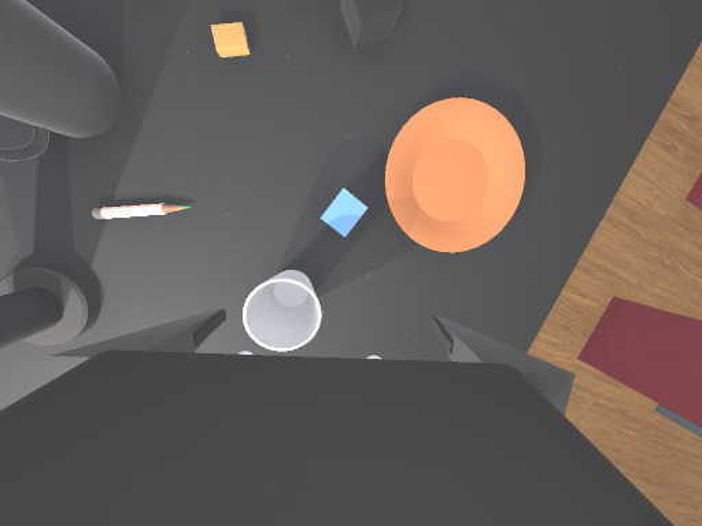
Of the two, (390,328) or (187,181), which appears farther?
(390,328)

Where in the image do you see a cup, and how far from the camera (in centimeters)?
[283,311], 31.6 centimeters

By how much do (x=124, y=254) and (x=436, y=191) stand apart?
0.380m

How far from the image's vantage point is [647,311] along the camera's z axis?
1.338 metres

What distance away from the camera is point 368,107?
11.99 inches

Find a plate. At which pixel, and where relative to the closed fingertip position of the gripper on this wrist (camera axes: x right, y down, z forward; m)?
(454, 174), offset (0.142, -0.139, 0.200)

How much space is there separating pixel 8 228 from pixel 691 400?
208.0cm

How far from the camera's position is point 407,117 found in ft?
1.024

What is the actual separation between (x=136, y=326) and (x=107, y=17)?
32.9 centimetres

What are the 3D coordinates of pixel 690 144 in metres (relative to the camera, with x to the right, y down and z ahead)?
(1.819, -0.636, 1.391)

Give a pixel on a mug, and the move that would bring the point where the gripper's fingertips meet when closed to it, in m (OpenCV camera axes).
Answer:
[51, 80], offset (-0.226, -0.172, 0.077)

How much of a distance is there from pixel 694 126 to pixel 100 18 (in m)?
2.399

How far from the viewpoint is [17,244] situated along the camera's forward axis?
0.284 m

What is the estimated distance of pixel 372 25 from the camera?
26.0cm

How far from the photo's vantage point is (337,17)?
28.4 centimetres

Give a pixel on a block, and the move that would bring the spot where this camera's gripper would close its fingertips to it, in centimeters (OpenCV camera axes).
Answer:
(343,213), offset (0.3, -8.2, 15.7)

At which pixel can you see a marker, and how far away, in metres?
(135, 210), 0.283 metres

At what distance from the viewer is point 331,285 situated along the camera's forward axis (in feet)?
1.108

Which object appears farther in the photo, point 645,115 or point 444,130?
point 645,115

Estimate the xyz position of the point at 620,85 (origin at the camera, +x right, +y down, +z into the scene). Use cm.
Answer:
(35.1, -23.1, 33.8)

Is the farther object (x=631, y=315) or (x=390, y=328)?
(x=631, y=315)

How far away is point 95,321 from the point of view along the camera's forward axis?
1.008ft
